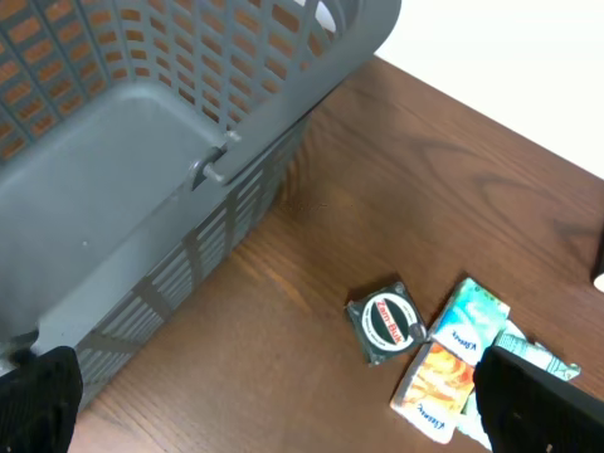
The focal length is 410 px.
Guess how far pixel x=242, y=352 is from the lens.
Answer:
Depth: 39.6 centimetres.
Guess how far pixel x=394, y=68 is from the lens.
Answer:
Depth: 56.2 centimetres.
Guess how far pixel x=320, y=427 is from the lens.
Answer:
Depth: 38.3 centimetres.
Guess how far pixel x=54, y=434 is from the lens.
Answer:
Depth: 8.6 centimetres.
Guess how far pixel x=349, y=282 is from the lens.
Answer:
Depth: 44.0 centimetres.
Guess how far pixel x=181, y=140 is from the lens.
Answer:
Depth: 44.9 centimetres.
